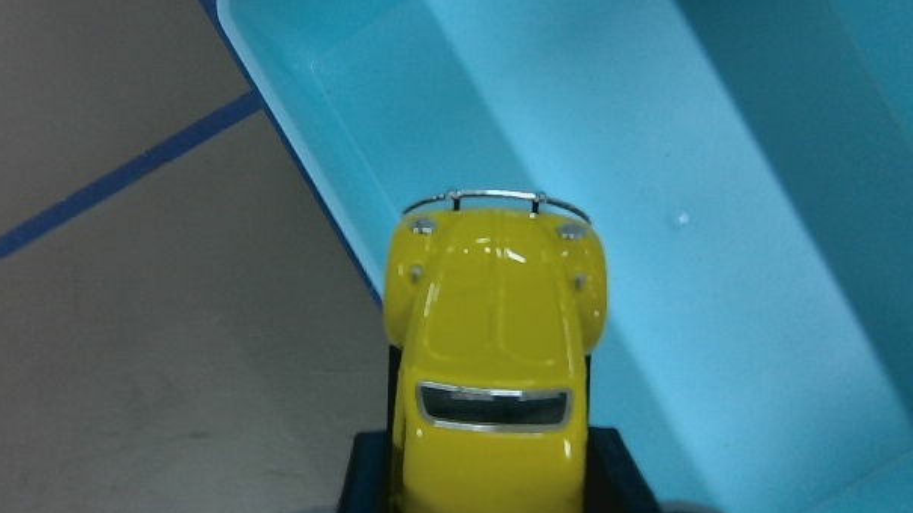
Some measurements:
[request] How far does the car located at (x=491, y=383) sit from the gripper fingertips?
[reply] Something like 1.4 in.
